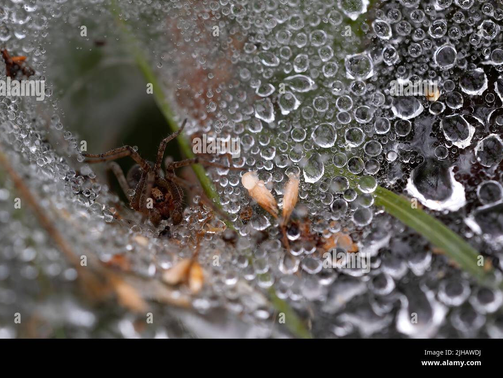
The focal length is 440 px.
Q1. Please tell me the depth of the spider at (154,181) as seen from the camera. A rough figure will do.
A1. 6 centimeters.

